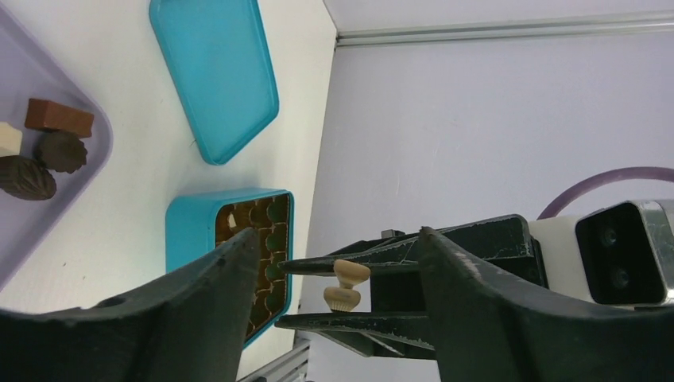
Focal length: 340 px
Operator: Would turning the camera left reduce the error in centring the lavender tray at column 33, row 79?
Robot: Yes
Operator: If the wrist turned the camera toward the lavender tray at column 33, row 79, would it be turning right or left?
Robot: Left
